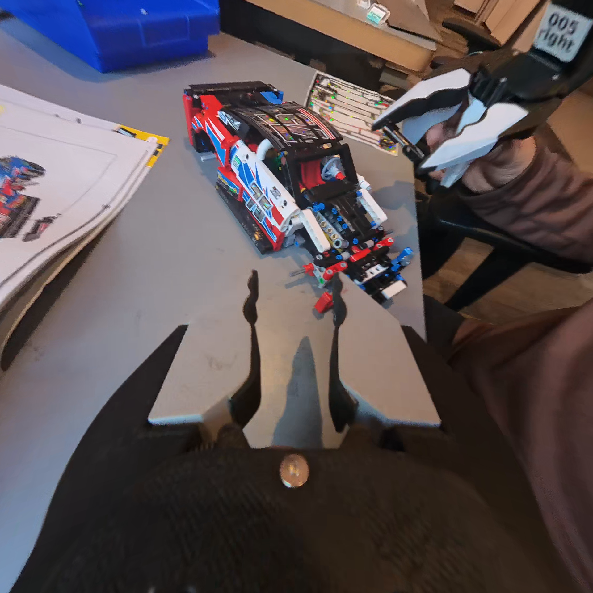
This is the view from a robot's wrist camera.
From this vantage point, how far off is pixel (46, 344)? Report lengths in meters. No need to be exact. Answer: roughly 0.16 meters
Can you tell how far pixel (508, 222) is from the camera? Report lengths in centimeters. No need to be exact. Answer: roughly 32 centimeters
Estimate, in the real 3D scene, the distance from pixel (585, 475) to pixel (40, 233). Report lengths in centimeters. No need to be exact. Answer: roughly 41 centimeters
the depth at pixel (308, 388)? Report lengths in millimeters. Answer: roughly 182 millimeters
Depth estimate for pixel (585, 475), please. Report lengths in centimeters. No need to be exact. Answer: roughly 17 centimeters
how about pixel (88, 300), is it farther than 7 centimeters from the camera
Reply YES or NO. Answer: YES
